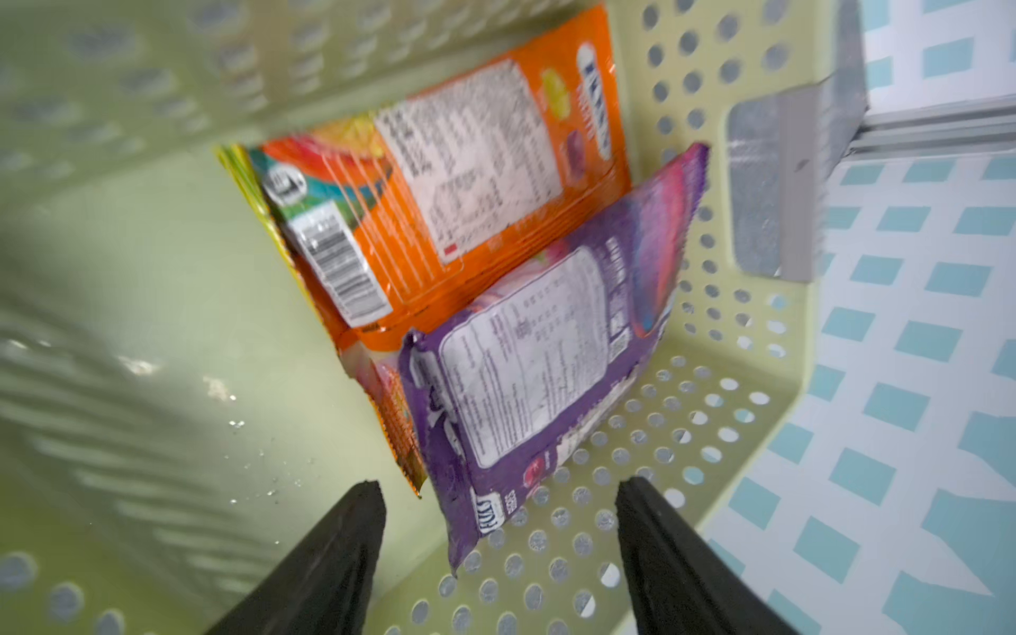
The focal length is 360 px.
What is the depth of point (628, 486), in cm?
8.9
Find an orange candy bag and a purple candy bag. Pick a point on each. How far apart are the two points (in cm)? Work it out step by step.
Orange candy bag: at (421, 194), depth: about 11.1 cm
Purple candy bag: at (516, 375), depth: about 11.3 cm
Gap in the image plane: about 6.1 cm
Depth gap = 11.3 - 11.1 = 0.2 cm
Total distance = sqrt(gap in the image plane^2 + depth gap^2) = sqrt(6.1^2 + 0.2^2) = 6.1 cm
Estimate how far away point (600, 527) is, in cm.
17.2
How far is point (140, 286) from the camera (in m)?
0.099
